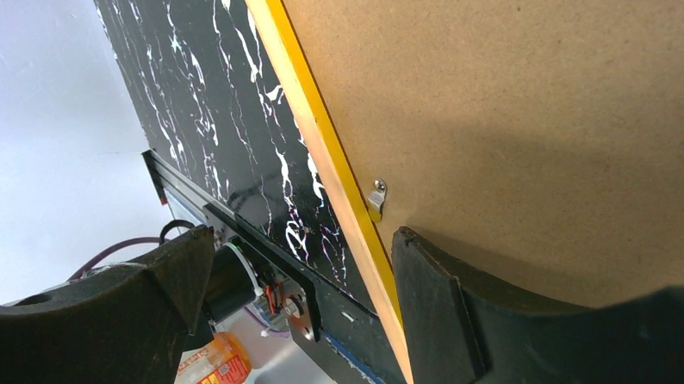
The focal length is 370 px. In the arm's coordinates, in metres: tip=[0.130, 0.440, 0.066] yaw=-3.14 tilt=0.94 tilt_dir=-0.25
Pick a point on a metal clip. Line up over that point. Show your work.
Metal clip: at (376, 197)
Where the gripper would land: (358, 203)
Gap right in the image ≈ 0.005 m
Gap up in the image ≈ 0.004 m
Image right, in the arm's axes = (cos(yaw), sin(yaw)) = (cos(-3.14), sin(-3.14)) = (-1.000, -0.002)
Image up, in the arm's axes = (-sin(yaw), cos(yaw)) = (0.002, -1.000)
Move = gap right × image right + gap up × image up = 0.005 × (-1.000, -0.002) + 0.004 × (0.002, -1.000) = (-0.005, -0.004) m
Target = tip + move = (0.130, 0.440) + (-0.005, -0.004) = (0.125, 0.436) m
Distance to move = √((-0.005)² + (-0.004)²) = 0.006 m
Lined up to begin with (within 0.02 m)? 0.006 < 0.02, so yes
